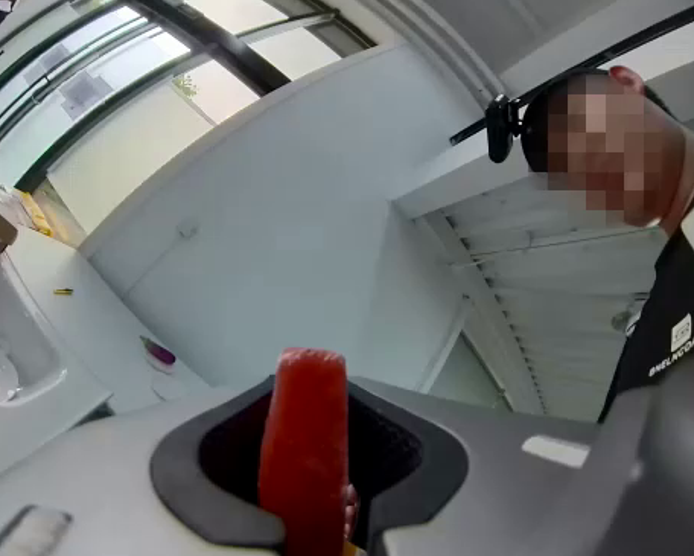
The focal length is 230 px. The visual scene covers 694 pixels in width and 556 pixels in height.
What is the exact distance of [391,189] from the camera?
1684 millimetres

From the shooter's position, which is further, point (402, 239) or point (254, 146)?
point (402, 239)

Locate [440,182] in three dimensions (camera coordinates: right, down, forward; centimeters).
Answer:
(58.6, -57.8, 133.2)

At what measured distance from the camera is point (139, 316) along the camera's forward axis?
2.836 feet

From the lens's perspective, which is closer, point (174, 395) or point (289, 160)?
point (174, 395)

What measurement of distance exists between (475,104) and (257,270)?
142.00 inches

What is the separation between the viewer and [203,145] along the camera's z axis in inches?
40.24

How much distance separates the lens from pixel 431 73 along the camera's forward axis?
2170 mm

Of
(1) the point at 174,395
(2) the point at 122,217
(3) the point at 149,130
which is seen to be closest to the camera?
(1) the point at 174,395

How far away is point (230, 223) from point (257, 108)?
0.80 metres

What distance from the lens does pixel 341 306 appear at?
1.44 m

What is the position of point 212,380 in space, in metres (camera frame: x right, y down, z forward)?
(-0.701, 0.560, 1.037)

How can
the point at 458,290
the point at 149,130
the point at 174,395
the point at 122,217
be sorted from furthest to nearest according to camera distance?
the point at 458,290, the point at 149,130, the point at 122,217, the point at 174,395

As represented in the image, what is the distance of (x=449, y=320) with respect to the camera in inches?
77.74

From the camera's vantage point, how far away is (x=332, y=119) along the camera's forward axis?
1459mm

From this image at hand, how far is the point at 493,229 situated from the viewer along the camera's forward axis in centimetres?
160.4

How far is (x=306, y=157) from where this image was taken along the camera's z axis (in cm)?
135.3

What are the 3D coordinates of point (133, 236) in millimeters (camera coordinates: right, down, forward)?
(-1080, -209, 854)

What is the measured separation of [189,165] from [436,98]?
2.58 meters

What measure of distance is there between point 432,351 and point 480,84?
327.8 centimetres

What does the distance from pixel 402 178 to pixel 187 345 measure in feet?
6.11

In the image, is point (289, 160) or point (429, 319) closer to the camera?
point (289, 160)

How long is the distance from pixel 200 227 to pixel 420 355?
1791 mm
